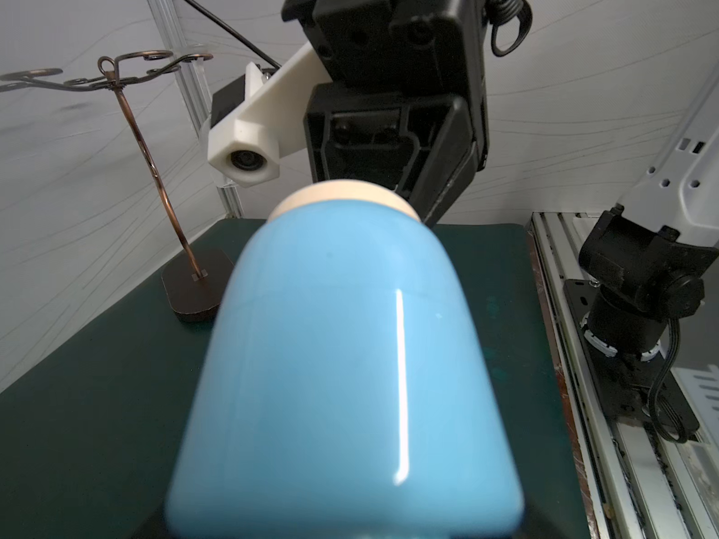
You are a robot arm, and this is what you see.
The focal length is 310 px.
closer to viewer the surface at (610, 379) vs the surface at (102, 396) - the surface at (610, 379)
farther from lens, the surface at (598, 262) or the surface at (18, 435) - the surface at (18, 435)
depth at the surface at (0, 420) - 38 cm
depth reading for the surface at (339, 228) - 7 cm
